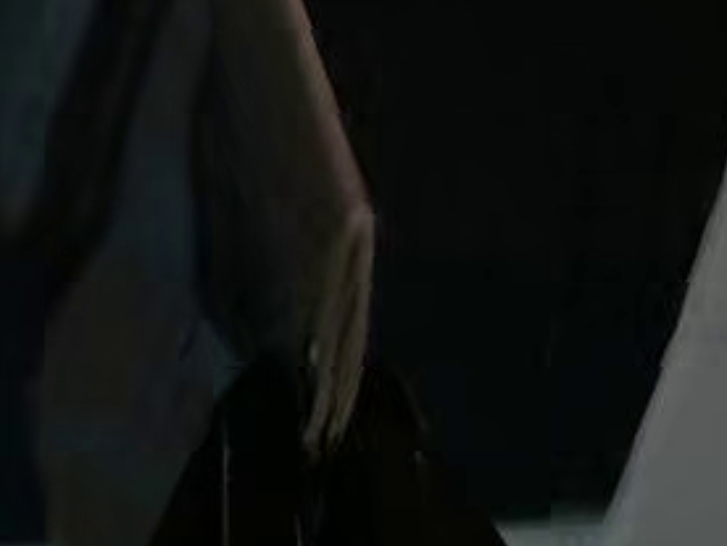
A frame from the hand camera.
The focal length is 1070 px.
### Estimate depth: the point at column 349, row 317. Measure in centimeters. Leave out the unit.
9.5

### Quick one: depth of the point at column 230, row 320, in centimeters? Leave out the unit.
11.7

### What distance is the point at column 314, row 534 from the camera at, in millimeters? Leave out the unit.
80

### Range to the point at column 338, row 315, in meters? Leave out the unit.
0.092

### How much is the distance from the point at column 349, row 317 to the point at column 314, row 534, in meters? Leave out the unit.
0.021

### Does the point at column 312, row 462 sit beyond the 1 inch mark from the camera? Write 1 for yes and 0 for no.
1

